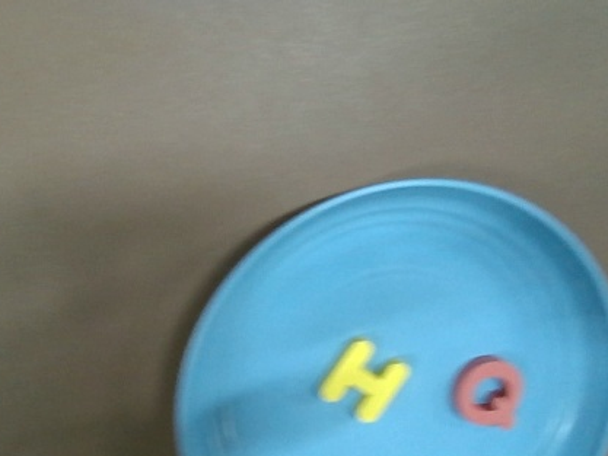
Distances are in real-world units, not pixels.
point x=535, y=105 to point x=72, y=220 straight line	20.2 cm
point x=72, y=220-point x=585, y=203 closer to camera	point x=72, y=220
point x=96, y=332 distance to camera	23.4 cm
distance camera to point x=83, y=120	22.1 cm
